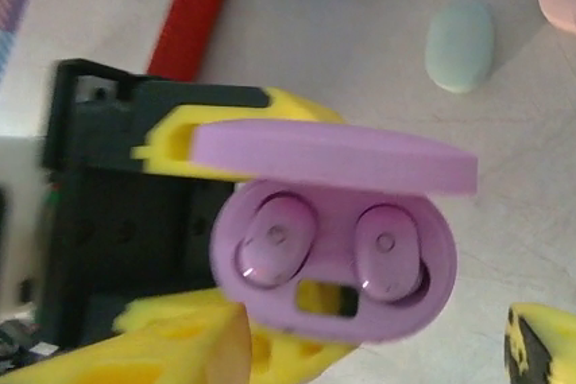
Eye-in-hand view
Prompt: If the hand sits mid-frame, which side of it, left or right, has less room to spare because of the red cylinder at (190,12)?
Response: left

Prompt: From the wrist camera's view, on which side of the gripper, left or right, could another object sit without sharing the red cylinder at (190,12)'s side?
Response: right

